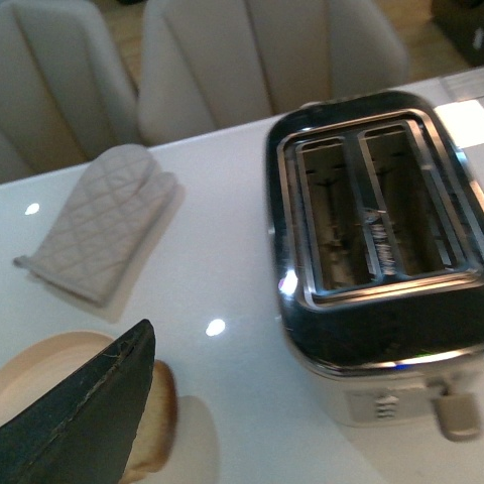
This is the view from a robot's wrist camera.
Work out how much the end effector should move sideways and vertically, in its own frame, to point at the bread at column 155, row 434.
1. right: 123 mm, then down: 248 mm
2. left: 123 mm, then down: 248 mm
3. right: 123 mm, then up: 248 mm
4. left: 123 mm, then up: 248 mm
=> 2.
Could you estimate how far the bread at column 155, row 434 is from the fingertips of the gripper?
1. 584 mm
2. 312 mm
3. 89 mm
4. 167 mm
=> 2.
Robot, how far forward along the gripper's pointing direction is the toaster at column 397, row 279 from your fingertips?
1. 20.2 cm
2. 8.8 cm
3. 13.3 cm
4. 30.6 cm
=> 3.
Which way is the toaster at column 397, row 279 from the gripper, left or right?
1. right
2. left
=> 1.
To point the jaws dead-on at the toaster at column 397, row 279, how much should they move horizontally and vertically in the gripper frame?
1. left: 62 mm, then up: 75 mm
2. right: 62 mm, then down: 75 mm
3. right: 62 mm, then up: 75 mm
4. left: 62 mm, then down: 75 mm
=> 2.
